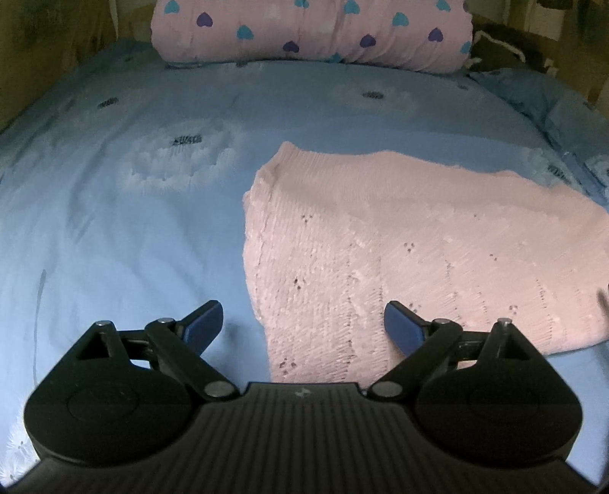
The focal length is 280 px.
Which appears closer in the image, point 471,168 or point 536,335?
point 536,335

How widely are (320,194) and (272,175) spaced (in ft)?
0.146

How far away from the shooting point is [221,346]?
16.8 cm

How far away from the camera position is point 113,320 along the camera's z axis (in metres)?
0.173

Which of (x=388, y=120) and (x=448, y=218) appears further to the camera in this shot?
(x=388, y=120)

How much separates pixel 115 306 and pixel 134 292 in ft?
0.067

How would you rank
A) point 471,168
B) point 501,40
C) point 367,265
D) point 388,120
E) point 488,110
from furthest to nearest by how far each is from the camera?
point 501,40 → point 488,110 → point 388,120 → point 471,168 → point 367,265

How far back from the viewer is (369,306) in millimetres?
164

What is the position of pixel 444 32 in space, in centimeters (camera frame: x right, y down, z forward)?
(35.0, -52.2, 51.6)

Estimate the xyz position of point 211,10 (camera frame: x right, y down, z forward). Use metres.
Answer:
(-0.226, -0.546, 0.489)

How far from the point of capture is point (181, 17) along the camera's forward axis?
0.491 meters

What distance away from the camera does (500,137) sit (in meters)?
0.407

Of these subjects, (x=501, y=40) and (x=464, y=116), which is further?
(x=501, y=40)

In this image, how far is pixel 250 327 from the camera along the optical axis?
7.01 inches

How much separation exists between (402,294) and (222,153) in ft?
0.835

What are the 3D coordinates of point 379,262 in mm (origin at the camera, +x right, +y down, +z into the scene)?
(49, 16, 186)

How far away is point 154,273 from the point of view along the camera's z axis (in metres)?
0.204

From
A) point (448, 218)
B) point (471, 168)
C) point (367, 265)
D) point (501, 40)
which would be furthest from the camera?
point (501, 40)

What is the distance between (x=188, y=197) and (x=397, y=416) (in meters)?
0.265

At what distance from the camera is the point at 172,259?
0.699 ft

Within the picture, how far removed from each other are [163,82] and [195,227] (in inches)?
21.42

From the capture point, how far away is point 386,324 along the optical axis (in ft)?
0.458

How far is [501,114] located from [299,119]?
19.60 inches
